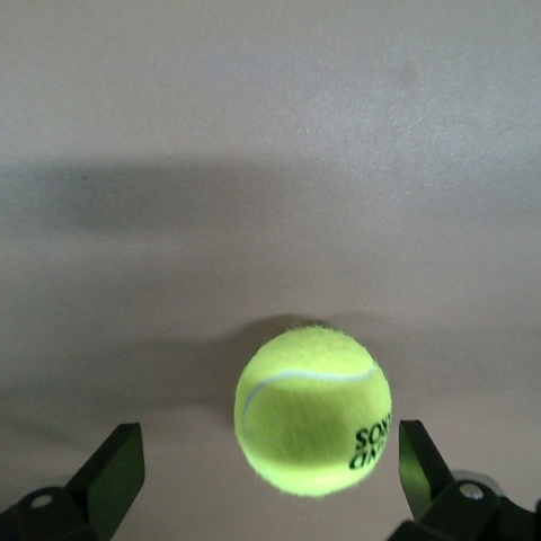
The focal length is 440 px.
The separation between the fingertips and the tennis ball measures 2.4 cm.
